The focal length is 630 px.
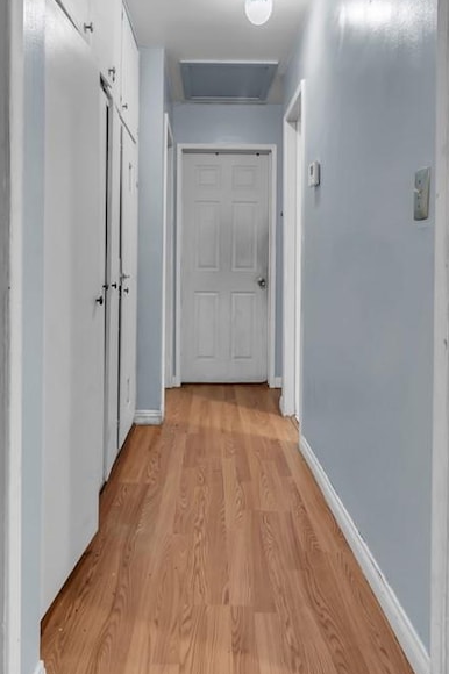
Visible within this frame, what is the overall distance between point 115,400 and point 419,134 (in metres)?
1.96

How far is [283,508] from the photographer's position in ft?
8.86

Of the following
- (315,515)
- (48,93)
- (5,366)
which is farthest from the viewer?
(315,515)

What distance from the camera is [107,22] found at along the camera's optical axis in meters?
2.56

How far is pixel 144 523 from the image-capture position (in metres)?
2.52

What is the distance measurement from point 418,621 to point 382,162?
128 cm

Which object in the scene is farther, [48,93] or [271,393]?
[271,393]

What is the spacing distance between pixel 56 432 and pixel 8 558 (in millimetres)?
613

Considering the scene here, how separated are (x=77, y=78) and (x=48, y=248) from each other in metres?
0.64

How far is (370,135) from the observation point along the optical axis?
6.73 ft

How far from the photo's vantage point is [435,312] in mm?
1471

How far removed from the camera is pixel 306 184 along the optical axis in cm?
336

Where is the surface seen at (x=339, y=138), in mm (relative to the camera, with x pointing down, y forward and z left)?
(-810, 2518, -466)

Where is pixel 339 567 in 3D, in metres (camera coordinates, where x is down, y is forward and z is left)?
(0.77, 2.19, -0.38)

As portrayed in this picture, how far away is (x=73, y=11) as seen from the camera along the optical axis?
1.87m

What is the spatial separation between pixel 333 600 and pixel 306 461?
137cm

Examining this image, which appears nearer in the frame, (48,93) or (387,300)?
(48,93)

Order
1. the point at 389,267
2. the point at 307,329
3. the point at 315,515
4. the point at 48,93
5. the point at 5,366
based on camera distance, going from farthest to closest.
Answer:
the point at 307,329, the point at 315,515, the point at 389,267, the point at 48,93, the point at 5,366

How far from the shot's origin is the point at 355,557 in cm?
224

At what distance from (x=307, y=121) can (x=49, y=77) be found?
1.96 m

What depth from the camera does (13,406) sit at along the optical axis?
47.9 inches

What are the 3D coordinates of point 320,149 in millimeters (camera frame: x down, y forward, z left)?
(-889, 2919, -452)

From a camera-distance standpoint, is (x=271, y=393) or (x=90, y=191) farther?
(x=271, y=393)
